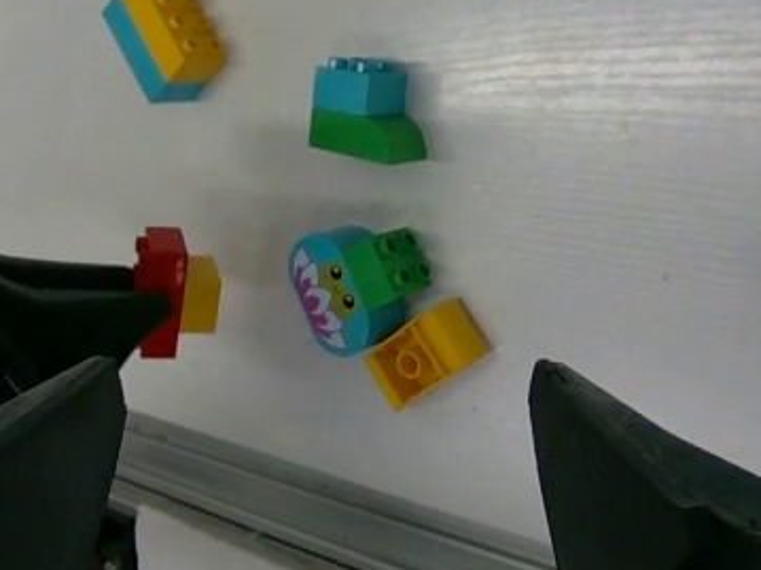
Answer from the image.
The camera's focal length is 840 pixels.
To bring the red lego at [160, 268] into the middle of the view after focusing on the small green brick at [386, 265], should I tell the operator to pan right or left?

left

Should a person facing the camera turn right to look at the red lego at [160, 268]?

yes

Sweeping a vertical line from the image's left edge toward its right, would it reach the small green brick at [386, 265] before the yellow brick at [160, 1]?

no

If this photo were mirrored horizontally, on which side of the gripper would the yellow brick at [160, 1] appear, left or right?

right

If the photo is rotated 90 degrees clockwise, which ends up farther left: the red lego at [160, 268] or the yellow brick at [160, 1]?

the red lego

